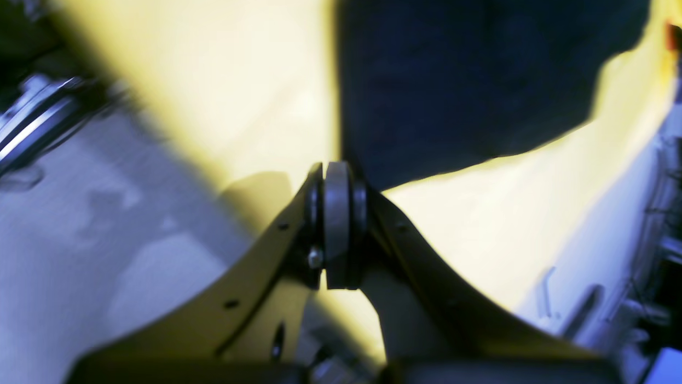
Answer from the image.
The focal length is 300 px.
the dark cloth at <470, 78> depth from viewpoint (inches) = 9
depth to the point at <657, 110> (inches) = 18
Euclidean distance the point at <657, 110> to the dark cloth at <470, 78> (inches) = 17
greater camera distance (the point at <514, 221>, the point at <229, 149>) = point at <514, 221>
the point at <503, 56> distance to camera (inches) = 9
